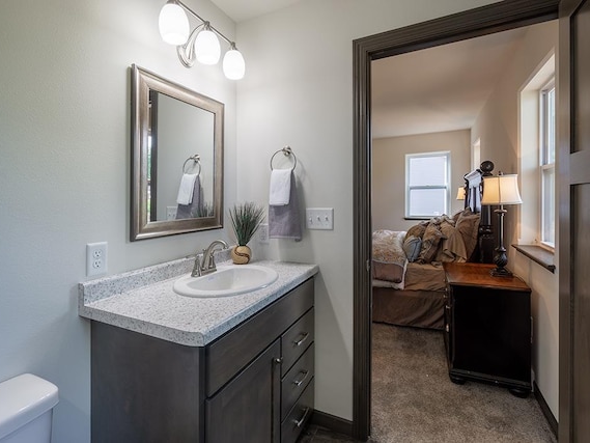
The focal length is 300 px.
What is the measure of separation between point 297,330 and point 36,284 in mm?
1015

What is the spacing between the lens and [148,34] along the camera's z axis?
1342 mm

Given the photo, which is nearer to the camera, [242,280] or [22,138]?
[22,138]

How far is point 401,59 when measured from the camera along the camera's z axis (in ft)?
8.38

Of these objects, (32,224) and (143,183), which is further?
(143,183)

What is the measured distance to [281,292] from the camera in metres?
1.25

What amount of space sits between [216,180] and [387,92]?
8.24ft

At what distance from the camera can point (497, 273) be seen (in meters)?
2.13

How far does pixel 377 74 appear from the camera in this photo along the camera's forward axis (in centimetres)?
285

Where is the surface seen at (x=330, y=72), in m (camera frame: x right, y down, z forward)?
(0.19, -0.80, 1.60)

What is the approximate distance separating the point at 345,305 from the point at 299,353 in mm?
346

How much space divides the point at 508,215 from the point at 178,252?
272 centimetres

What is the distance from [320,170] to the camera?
1.64 m

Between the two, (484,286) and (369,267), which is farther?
(484,286)

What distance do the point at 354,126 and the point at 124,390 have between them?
58.2 inches

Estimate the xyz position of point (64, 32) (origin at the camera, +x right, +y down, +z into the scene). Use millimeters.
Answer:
(-805, -660, 1052)

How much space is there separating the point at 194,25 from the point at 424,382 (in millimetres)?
2631

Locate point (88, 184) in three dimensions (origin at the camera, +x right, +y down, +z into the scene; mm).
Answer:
(-772, -140, 1125)

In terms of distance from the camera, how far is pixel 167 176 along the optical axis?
145 cm

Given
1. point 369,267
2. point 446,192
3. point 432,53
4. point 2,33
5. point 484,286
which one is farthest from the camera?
point 446,192

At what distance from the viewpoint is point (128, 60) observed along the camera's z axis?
1.25m

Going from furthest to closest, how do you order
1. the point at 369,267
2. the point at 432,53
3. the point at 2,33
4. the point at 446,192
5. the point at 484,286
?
1. the point at 446,192
2. the point at 432,53
3. the point at 484,286
4. the point at 369,267
5. the point at 2,33

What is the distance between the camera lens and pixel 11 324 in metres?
0.92
